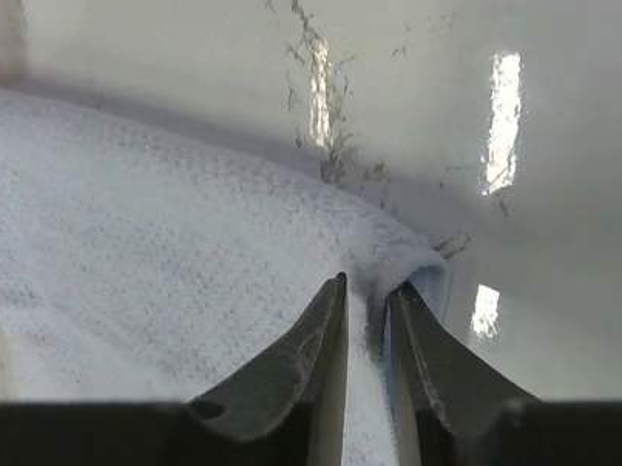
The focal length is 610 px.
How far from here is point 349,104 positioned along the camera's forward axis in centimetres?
16.1

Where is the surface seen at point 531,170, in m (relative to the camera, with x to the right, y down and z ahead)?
(0.051, -0.014, 0.134)

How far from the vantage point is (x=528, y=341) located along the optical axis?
148 mm

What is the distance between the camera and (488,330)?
0.154 meters

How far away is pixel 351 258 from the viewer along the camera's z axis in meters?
0.164

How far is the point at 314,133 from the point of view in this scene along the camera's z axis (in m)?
0.172

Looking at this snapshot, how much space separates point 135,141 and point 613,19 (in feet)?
0.517

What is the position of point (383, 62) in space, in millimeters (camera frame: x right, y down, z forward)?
(18, -43, 151)

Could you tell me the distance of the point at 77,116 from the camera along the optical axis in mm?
233

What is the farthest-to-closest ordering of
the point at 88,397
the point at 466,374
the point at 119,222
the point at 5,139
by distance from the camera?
1. the point at 88,397
2. the point at 5,139
3. the point at 119,222
4. the point at 466,374

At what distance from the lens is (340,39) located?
0.157 m

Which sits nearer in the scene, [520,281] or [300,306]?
[520,281]

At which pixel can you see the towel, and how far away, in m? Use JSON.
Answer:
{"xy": [148, 258], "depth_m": 0.231}

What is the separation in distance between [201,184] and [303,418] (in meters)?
0.137

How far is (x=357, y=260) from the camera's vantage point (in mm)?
162

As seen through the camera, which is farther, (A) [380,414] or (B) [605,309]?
(A) [380,414]

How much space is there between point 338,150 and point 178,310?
9.9cm

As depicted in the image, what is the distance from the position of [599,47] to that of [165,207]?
0.148 m
